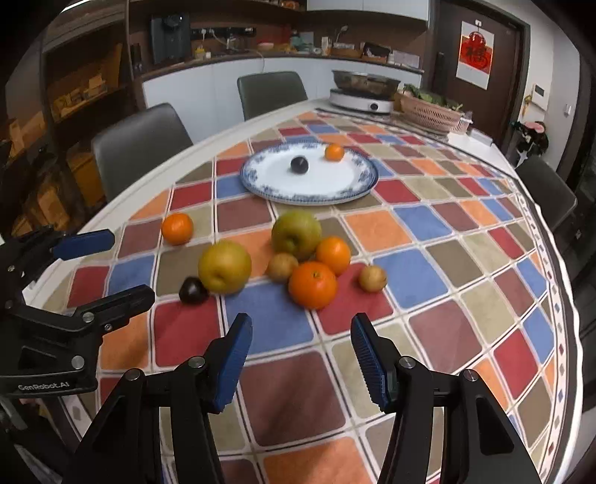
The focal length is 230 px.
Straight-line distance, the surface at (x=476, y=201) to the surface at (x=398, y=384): 41.9 cm.
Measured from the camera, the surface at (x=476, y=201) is 32.9 cm away.
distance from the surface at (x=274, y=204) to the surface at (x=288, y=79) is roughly 91.4 cm
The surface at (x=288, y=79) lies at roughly 82.3 cm from the camera.
